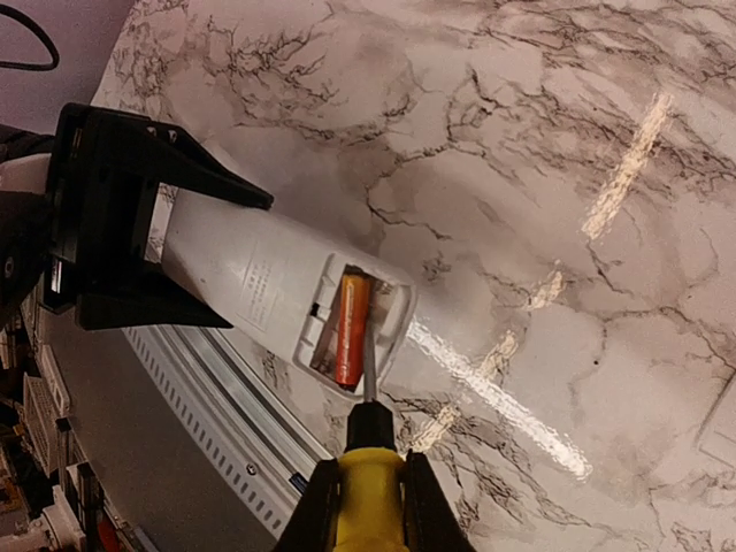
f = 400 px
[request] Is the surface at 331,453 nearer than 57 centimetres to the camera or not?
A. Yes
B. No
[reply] A
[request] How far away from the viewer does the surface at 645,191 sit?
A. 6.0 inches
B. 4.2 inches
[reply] A
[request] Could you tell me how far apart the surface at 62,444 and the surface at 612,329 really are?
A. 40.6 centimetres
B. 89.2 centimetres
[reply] B
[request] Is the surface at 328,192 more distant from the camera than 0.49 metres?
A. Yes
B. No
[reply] B
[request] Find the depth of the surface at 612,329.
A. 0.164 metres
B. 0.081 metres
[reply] A
